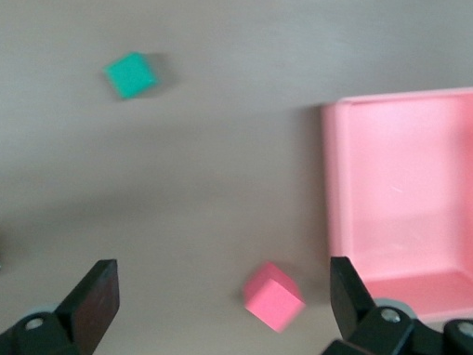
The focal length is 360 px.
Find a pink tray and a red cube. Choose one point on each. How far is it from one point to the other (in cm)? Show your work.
Pink tray: at (424, 109), depth ~ 56.4 cm
Red cube: at (275, 297), depth ~ 52.4 cm
Offset in the image plane ~ 36.6 cm
Depth offset = 56.4 - 52.4 = 4.0 cm
Distance = sqrt(offset in the image plane**2 + depth offset**2) = sqrt(36.6**2 + 4.0**2) = 36.8 cm
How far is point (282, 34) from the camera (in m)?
0.538
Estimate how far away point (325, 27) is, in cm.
54.0
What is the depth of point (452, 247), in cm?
60.1
